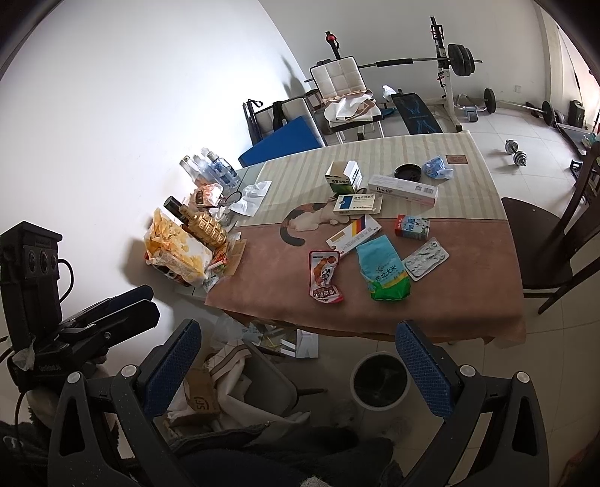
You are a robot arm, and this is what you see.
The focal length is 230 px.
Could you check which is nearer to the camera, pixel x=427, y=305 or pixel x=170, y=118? Pixel x=427, y=305
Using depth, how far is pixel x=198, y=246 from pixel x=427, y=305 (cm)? 73.3 centimetres
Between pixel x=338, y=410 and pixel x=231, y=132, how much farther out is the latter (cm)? 18.7 centimetres
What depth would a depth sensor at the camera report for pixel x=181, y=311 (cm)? 90.8 centimetres
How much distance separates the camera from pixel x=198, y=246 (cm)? 76.7 centimetres
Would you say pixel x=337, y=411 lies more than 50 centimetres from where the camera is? Yes
